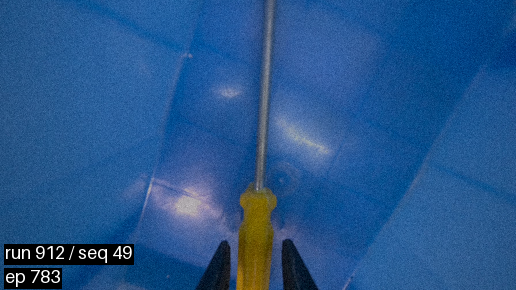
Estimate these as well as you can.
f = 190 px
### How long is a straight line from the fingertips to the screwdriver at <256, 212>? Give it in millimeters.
21 millimeters

